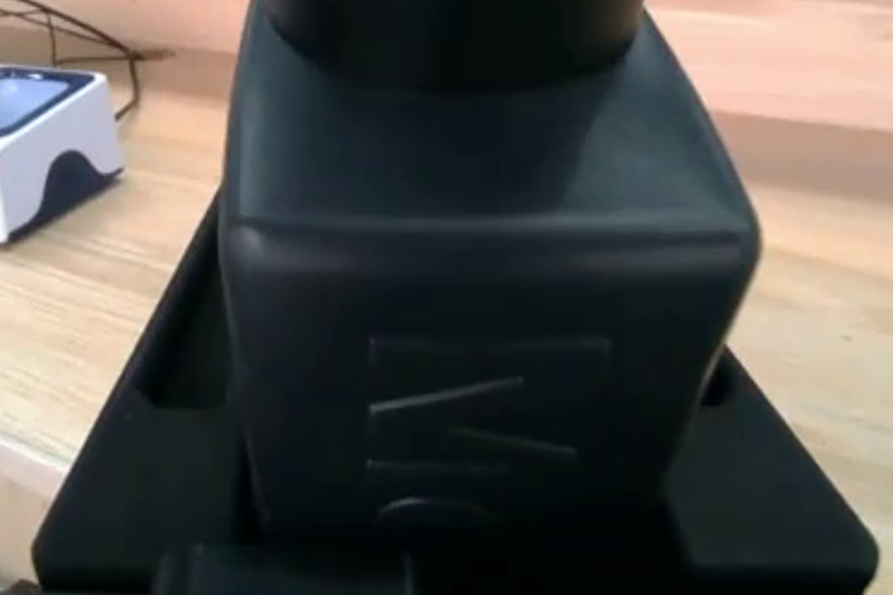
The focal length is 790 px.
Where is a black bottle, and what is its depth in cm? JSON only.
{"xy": [490, 238], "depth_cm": 5.5}
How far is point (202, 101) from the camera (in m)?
0.610
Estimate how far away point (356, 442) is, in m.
0.065
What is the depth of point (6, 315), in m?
0.368
